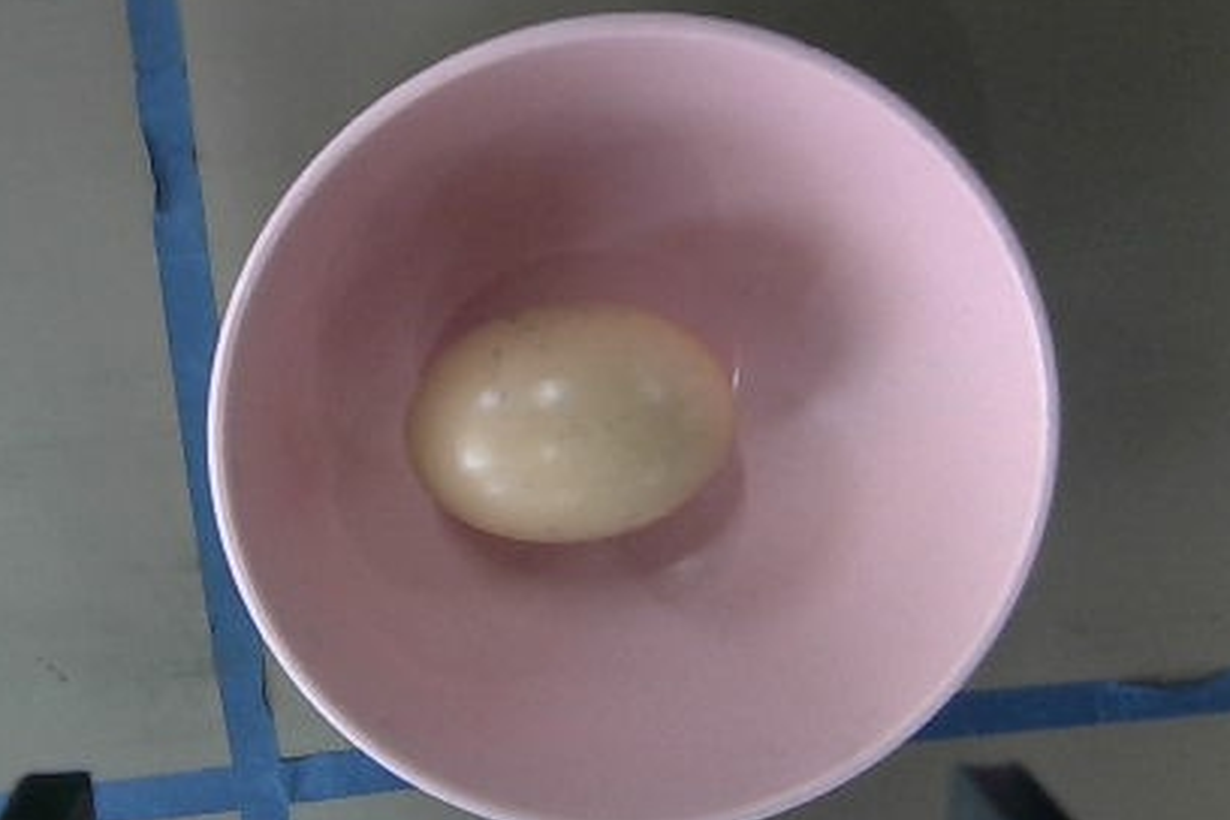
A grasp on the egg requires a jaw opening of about 5.8 cm.
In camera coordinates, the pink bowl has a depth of 25.9 cm.
